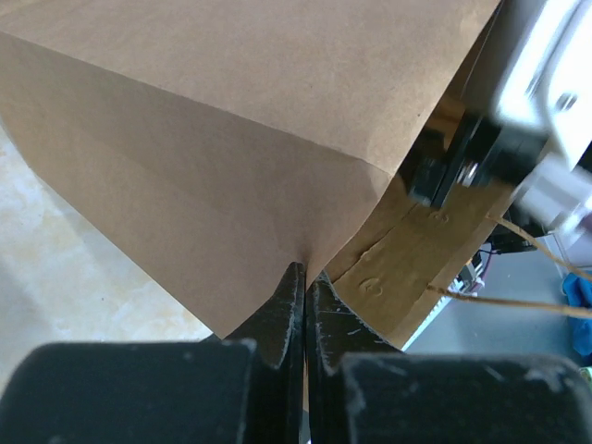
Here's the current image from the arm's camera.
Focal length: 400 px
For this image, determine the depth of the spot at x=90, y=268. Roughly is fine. 13 inches
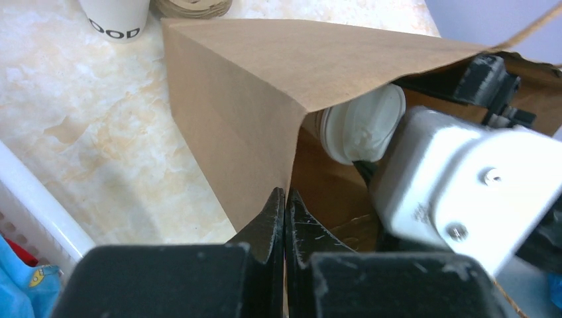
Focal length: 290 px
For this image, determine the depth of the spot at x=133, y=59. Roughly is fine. 15 inches
